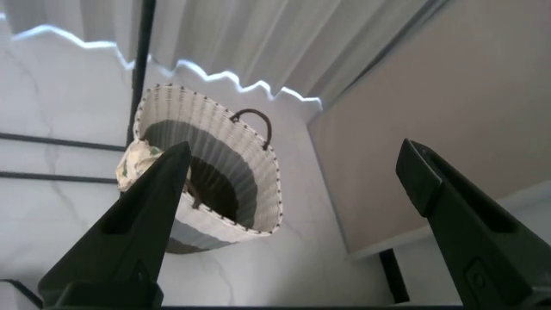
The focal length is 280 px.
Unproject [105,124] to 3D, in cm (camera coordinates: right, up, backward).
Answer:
(-68.2, 12.6, -111.6)

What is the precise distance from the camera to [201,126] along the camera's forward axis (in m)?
0.934

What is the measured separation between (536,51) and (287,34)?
3.044 ft

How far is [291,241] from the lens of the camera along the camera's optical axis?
4.139 ft

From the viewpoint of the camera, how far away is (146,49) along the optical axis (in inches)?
24.57

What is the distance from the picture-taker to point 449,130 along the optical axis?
106.6 centimetres

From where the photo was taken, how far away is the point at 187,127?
0.946 meters

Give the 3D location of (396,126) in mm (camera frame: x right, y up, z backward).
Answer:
(554, 132, -1246)

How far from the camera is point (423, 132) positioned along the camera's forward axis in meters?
1.148

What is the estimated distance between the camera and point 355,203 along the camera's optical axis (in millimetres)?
1382

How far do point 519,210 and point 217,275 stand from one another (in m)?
1.066

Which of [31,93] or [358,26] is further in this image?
[358,26]

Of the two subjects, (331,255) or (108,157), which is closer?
(108,157)

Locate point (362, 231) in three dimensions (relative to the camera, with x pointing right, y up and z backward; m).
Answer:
(0.430, -0.365, -1.333)

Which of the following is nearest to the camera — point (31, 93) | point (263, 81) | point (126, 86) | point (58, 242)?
point (58, 242)

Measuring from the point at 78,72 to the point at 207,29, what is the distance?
0.578 m

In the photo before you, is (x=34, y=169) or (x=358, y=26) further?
(x=358, y=26)

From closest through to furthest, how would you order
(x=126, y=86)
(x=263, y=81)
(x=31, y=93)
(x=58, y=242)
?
(x=58, y=242)
(x=31, y=93)
(x=126, y=86)
(x=263, y=81)

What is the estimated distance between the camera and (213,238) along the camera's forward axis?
0.787m

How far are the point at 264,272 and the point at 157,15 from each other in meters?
1.160

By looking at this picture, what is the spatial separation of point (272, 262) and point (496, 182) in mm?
877

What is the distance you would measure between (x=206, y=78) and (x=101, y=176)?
0.723 m

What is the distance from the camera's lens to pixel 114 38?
4.107ft
